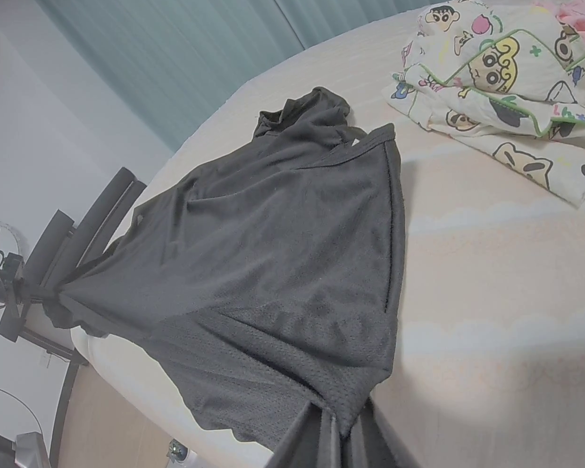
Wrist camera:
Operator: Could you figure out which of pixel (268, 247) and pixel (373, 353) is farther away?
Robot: pixel (268, 247)
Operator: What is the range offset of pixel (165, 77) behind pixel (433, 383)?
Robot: around 1.655 m
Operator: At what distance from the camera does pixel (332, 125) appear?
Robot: around 0.263 m
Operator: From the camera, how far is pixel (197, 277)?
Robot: around 0.218 m
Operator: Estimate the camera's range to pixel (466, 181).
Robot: around 0.145 m
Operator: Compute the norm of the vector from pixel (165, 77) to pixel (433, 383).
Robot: around 2.403 m
